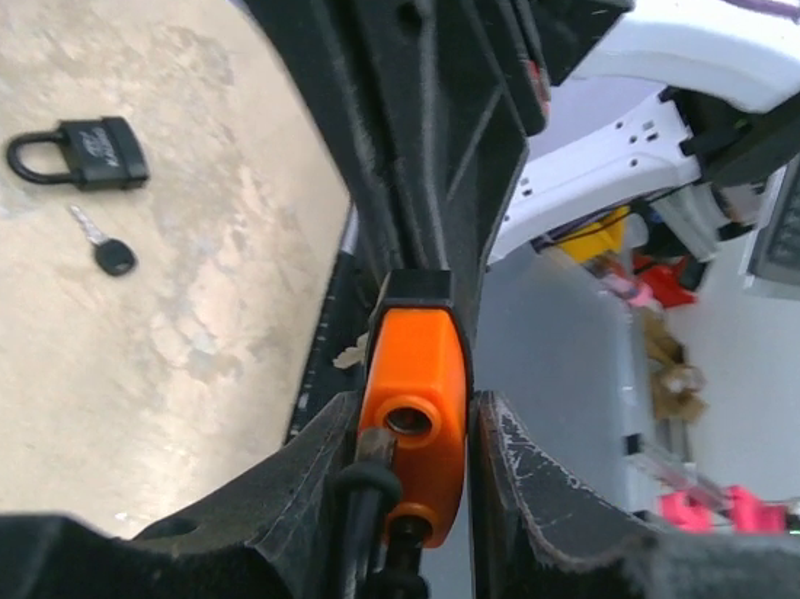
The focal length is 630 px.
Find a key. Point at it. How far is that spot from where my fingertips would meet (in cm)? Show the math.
Where the fingertips would meet: at (423, 404), depth ≈ 14.8 cm
Key: at (114, 255), depth ≈ 46.1 cm
Forward = object depth − fingertip depth = 46.1 − 14.8 = 31.3 cm
Right of the fingertips ≈ -24.6 cm
Down from the fingertips ≈ -5.7 cm
Total distance = √(forward² + right² + down²) = √(31.3² + (-24.6)² + (-5.7)²) = 40.2 cm
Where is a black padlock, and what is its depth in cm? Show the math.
Location: (98, 143)
Edge pixels: (75, 121), (78, 188)
Apparent size = √((78 − 75)² + (188 − 121)²) = 67 px
Actual size ≈ 5.1 cm
Distance = focal length × actual size ÷ apparent size = 630 × 5.1 ÷ 67 = 48.0 cm
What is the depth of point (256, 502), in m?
0.081
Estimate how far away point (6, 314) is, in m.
0.399
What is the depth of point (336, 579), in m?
0.088
